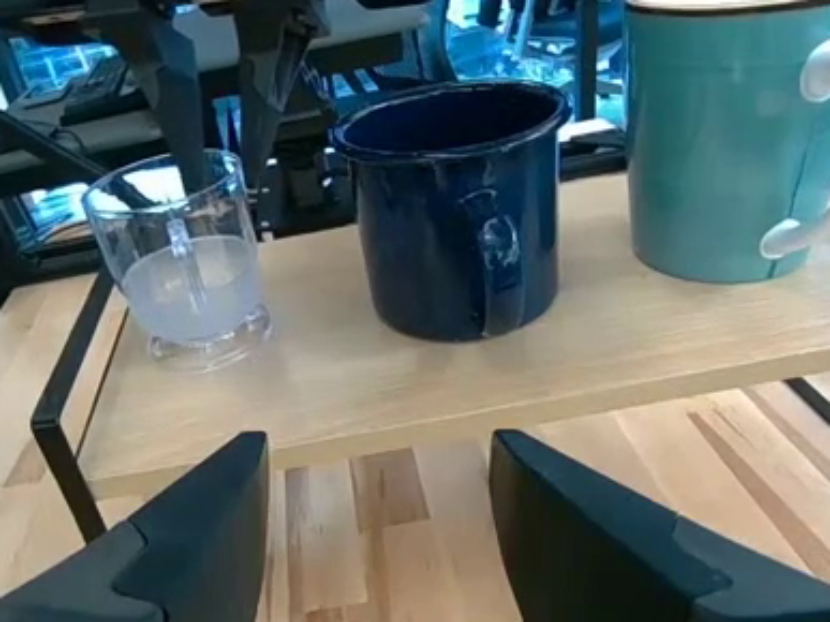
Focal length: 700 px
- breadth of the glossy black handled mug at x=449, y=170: 8.1 centimeters.
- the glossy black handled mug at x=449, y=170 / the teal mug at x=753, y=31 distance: 11.8 centimeters.
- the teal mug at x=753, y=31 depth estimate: 24.7 centimeters.
